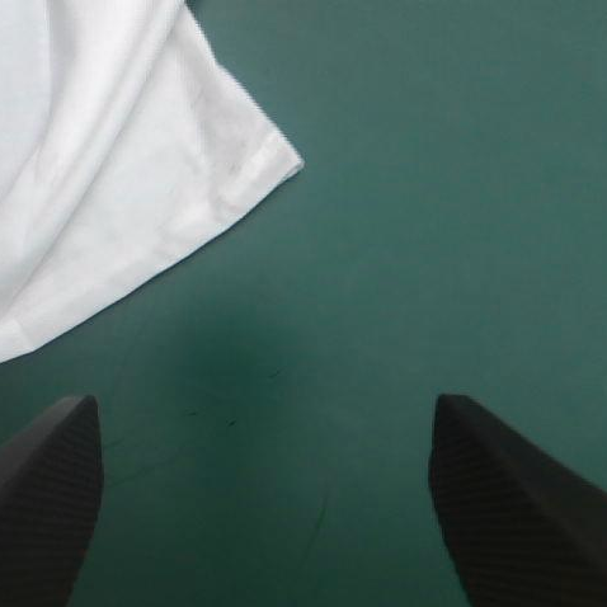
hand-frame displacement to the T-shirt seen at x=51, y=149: left 3.9 inches, up 0.9 inches, forward 8.0 inches
